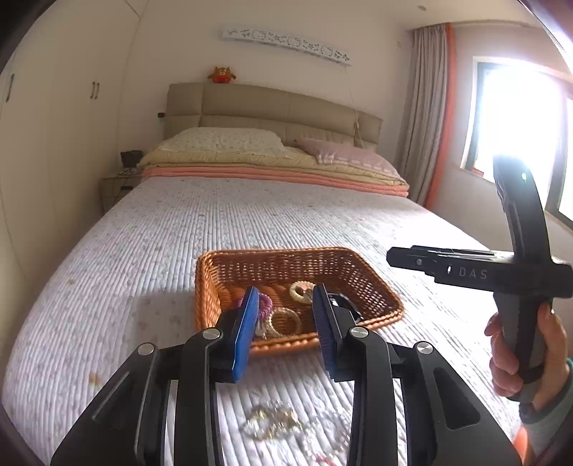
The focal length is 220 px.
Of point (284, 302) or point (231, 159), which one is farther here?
point (231, 159)

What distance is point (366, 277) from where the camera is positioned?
36.8 centimetres

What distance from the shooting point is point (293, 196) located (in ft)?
3.105

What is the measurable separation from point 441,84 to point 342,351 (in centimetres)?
248.7

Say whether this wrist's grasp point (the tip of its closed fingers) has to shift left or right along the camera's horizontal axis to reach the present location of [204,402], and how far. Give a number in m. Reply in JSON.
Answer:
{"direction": "left", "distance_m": 0.023}

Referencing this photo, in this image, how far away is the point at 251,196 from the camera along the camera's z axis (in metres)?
0.852

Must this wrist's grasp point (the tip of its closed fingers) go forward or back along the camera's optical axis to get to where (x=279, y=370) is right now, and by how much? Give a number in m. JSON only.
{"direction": "forward", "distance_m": 0.110}

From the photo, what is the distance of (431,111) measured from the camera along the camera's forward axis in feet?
5.152

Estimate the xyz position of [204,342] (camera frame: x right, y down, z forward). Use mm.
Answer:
(-31, 40, 73)

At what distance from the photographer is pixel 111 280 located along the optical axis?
30.5 centimetres

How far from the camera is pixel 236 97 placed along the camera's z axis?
140.0cm

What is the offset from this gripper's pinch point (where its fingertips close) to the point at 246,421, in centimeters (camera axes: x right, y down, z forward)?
(-4.2, 16.2, 4.1)

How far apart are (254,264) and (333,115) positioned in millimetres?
1749

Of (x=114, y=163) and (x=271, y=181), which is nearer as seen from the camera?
(x=271, y=181)

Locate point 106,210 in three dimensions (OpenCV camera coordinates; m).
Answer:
(-1.381, -0.200, 1.265)

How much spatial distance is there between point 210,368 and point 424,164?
228.6cm

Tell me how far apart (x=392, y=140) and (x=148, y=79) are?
2468mm

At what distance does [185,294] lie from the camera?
329mm

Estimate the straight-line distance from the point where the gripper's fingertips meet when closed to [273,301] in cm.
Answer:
21.3

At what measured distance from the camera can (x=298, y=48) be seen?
4.477ft

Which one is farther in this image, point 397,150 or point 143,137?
point 397,150

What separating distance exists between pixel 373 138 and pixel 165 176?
5.865 ft

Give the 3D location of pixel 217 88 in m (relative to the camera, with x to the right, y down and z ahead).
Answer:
(-0.519, -1.122, 1.339)

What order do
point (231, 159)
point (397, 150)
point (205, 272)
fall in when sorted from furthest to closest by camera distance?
point (397, 150) > point (231, 159) > point (205, 272)

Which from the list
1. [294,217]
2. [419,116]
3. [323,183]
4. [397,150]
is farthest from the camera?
[397,150]

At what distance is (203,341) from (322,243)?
0.517 metres

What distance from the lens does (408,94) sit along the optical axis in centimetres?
178.7
